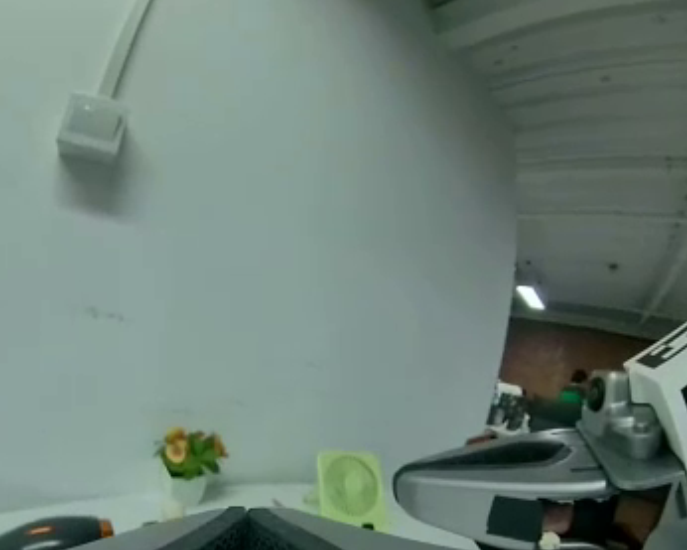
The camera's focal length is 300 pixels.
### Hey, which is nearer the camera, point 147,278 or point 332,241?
Comparing how far point 147,278 and point 332,241 are from the camera, the nearer is point 147,278.

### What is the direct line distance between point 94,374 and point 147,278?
The segment joining point 94,374 and point 147,278 has a length of 16.5cm.

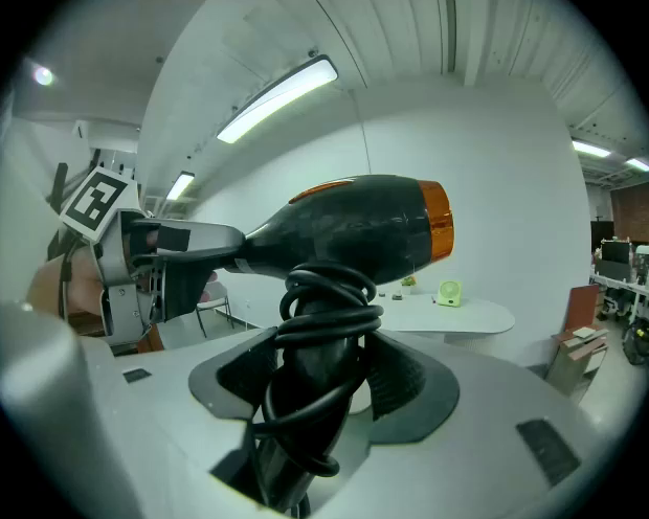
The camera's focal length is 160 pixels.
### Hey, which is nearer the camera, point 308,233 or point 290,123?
Comparing how far point 308,233 and point 290,123 are from the camera, the nearer is point 308,233.

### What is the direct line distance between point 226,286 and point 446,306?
The segment joining point 226,286 and point 446,306 has a length of 270.3cm.

